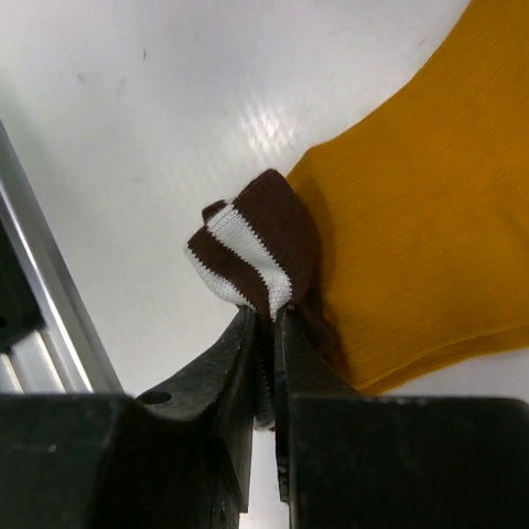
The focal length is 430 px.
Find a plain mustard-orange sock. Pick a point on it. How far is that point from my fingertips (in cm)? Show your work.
Where the fingertips would meet: at (267, 316), depth ≈ 14.9 cm
Plain mustard-orange sock: at (468, 206), depth ≈ 13.9 cm
Ahead = object depth − fingertip depth = 13.9 − 14.9 = -1.0 cm
Right of the fingertips ≈ 6.5 cm
Down from the fingertips ≈ -3.6 cm
Straight-line distance = √(ahead² + right² + down²) = √((-1.0)² + 6.5² + (-3.6)²) = 7.5 cm
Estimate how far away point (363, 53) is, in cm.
15.2
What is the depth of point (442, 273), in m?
0.141
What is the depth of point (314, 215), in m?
0.155
